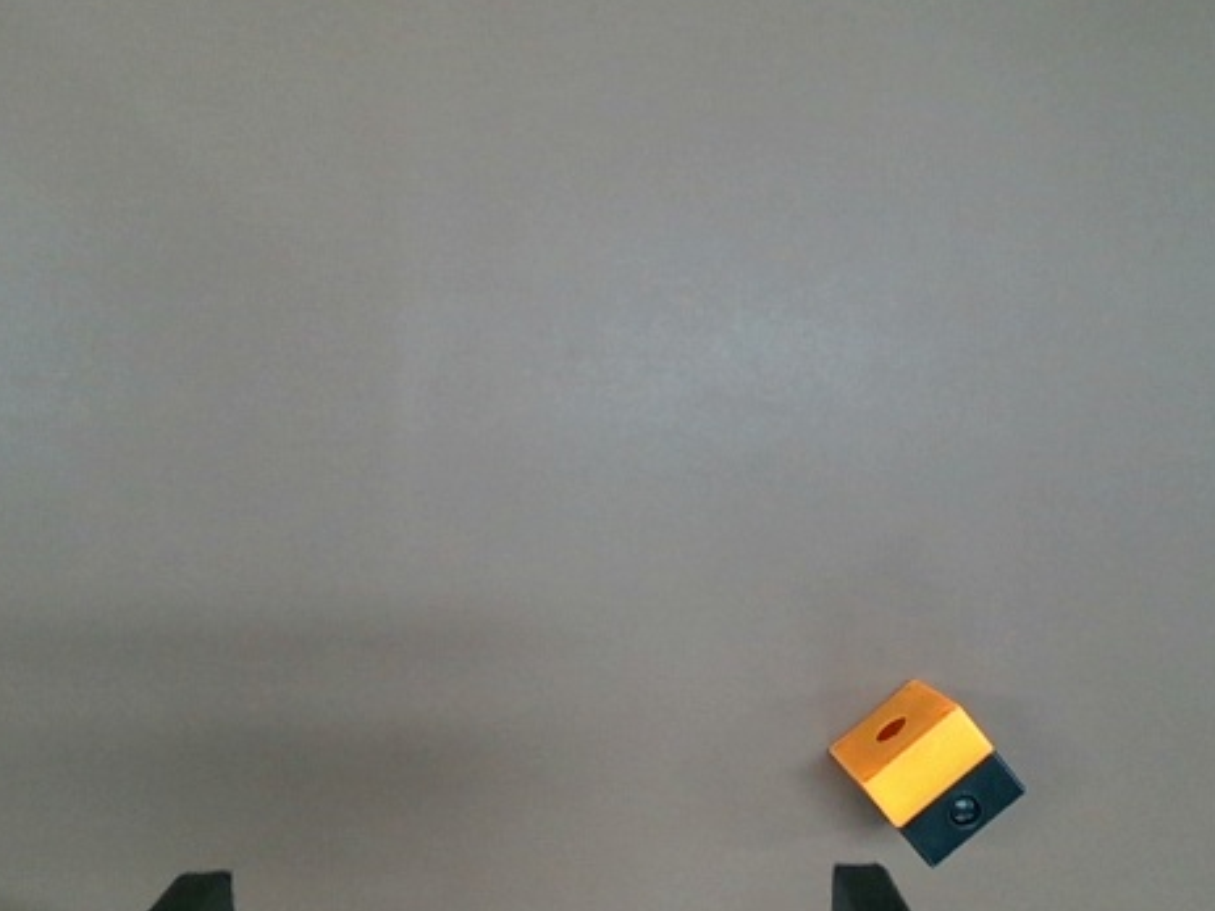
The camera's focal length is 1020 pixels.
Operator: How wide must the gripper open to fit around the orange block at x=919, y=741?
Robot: 7.3 centimeters
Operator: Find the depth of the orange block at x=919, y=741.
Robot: 57.2 centimeters
